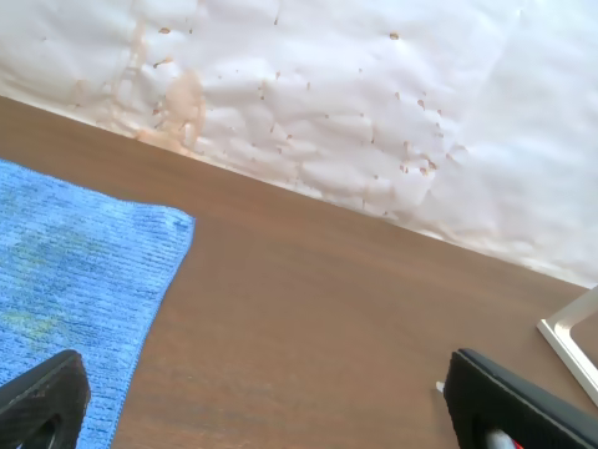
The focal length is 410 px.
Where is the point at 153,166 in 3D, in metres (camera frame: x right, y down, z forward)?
(-0.195, -0.077, 0.523)

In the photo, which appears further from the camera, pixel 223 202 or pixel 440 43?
pixel 440 43

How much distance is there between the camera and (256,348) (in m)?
0.329

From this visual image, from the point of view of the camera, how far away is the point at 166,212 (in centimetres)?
42.3

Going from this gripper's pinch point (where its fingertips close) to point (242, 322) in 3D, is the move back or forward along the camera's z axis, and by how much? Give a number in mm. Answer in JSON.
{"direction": "forward", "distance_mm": 252}

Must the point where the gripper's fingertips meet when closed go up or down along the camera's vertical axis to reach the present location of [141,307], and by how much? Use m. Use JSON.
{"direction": "down", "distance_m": 0.031}

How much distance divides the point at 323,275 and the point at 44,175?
12.76 inches

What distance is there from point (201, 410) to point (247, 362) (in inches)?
2.26

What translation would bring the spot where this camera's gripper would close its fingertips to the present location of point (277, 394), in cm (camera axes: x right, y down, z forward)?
(-0.7, 9.1, 20.4)

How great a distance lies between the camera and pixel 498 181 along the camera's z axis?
64.3 centimetres

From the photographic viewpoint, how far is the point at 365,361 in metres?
0.368

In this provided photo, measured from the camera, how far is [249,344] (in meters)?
0.329

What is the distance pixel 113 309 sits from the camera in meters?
0.300

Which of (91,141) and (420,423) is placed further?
(91,141)

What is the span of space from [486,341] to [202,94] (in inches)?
18.57

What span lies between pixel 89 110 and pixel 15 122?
100 millimetres

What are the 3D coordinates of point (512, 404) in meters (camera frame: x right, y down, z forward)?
(0.037, 0.031, 0.074)

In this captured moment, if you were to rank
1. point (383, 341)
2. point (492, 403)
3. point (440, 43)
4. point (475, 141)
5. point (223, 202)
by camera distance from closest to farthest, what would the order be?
1. point (492, 403)
2. point (383, 341)
3. point (223, 202)
4. point (440, 43)
5. point (475, 141)

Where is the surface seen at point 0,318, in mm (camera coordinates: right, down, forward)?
(-205, 65, 256)

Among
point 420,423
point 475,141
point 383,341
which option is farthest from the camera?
point 475,141

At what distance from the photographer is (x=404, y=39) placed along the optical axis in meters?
0.545

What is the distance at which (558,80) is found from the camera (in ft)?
1.918

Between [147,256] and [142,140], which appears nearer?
[147,256]

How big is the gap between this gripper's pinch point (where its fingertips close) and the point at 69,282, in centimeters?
27.2

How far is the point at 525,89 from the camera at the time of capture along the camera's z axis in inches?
23.05

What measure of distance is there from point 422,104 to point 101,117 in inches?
18.04

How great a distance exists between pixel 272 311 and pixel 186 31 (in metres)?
0.386
